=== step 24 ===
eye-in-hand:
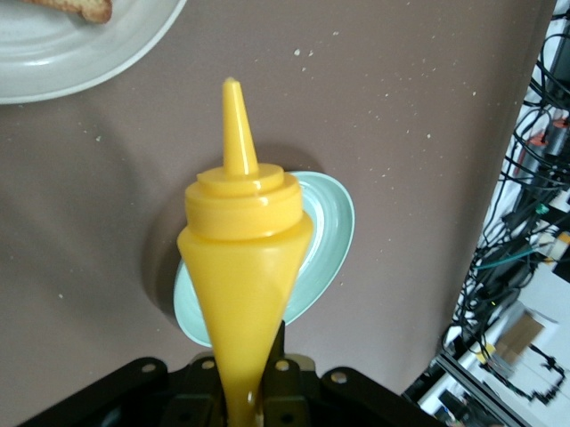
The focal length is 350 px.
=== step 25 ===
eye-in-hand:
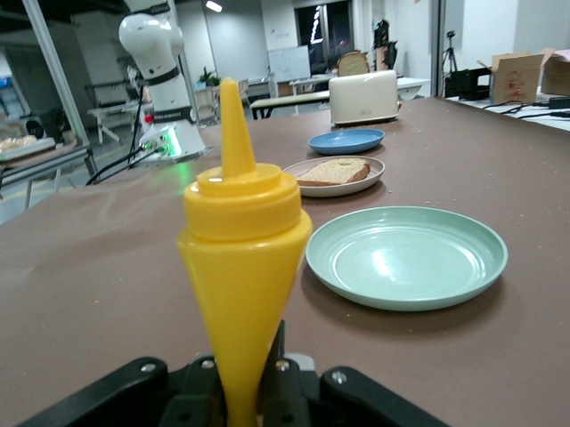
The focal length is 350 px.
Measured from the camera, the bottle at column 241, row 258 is 101 mm away.
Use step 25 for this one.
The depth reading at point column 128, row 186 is 832 mm.
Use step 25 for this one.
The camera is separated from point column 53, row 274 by 459 mm.
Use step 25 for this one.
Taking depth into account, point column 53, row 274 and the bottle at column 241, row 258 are 472 mm apart.
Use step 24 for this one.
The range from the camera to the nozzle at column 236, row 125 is 108 mm.
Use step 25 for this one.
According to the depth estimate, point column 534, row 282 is 317 mm from the camera.
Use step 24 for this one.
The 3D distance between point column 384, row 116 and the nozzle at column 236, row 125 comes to 284 mm.
